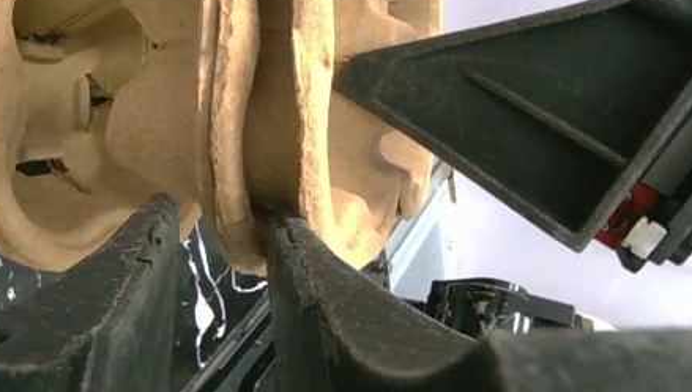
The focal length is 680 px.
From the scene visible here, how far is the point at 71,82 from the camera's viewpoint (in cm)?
23.8

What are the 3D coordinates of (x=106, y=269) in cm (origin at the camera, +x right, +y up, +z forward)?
(-3.5, -1.1, 9.8)

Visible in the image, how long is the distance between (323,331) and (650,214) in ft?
0.428

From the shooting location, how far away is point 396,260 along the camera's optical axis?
0.603 meters

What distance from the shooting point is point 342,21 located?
0.205 m

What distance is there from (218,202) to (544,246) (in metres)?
0.627

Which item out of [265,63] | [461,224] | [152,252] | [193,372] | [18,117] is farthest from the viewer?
[461,224]

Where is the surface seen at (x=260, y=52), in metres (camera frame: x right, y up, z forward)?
(-0.017, 0.028, 0.132)

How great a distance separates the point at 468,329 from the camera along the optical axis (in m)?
0.407

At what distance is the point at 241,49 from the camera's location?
0.415ft

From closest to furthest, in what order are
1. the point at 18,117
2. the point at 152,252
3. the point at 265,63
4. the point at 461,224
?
the point at 152,252
the point at 265,63
the point at 18,117
the point at 461,224

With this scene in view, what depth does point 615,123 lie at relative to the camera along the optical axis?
0.183 m

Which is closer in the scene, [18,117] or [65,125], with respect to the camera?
[18,117]

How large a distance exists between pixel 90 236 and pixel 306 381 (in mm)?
141

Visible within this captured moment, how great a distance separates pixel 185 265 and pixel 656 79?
0.734 ft

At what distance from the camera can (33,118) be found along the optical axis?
22.2 centimetres

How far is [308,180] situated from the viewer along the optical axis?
0.133m

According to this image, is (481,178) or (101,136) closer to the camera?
(481,178)

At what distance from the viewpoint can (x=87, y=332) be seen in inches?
2.89

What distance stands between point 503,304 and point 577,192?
0.226 meters

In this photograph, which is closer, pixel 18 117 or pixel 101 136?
pixel 18 117

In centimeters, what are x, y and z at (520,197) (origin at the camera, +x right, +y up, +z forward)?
(4.5, 0.0, 19.1)

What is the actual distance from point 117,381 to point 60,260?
0.425 feet
